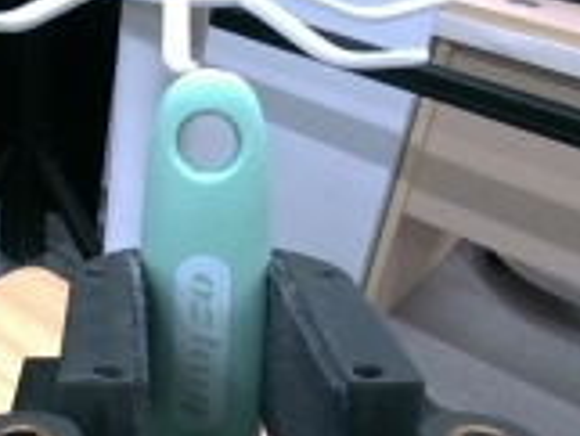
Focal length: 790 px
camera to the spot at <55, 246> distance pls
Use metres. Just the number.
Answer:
1.899
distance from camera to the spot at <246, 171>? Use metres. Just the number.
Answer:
0.098
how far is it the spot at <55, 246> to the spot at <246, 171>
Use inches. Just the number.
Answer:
74.6
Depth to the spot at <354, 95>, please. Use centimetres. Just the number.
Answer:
152.8
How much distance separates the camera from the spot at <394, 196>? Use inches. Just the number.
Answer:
62.8
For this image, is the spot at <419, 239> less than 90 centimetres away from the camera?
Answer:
nope
